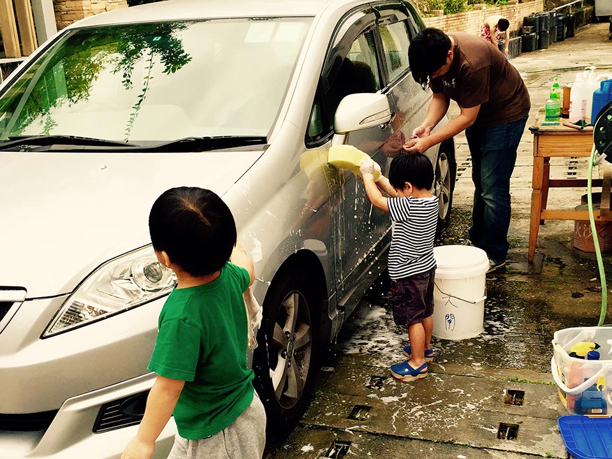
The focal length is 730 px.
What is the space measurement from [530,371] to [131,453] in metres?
2.57

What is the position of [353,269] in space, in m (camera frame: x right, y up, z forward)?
(0.27, -0.23, 4.06)

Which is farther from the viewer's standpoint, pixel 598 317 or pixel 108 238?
pixel 598 317

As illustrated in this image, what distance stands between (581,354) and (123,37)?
116 inches

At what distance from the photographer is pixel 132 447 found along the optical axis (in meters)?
2.04

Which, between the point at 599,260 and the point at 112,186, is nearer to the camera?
the point at 112,186

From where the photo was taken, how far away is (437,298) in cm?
429

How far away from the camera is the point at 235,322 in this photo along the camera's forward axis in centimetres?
222

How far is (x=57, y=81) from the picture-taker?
13.1ft

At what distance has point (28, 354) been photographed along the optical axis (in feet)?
8.06

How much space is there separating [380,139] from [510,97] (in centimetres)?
125

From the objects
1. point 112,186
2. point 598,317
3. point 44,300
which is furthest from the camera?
point 598,317

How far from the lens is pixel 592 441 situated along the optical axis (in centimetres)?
321

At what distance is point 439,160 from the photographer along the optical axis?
228 inches

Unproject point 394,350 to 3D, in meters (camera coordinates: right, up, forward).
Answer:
(0.52, -0.71, 4.29)

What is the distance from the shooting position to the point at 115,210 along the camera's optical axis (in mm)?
2873

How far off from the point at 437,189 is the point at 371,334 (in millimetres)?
1741

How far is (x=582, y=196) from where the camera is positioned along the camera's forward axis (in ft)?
20.8

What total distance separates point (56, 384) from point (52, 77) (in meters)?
2.18

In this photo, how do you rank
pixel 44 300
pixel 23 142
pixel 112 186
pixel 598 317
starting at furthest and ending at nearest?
pixel 598 317, pixel 23 142, pixel 112 186, pixel 44 300

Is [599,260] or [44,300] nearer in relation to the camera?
[44,300]

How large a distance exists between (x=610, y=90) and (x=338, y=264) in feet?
7.93

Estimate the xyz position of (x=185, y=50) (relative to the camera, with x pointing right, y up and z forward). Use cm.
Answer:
(-63, 94, 385)
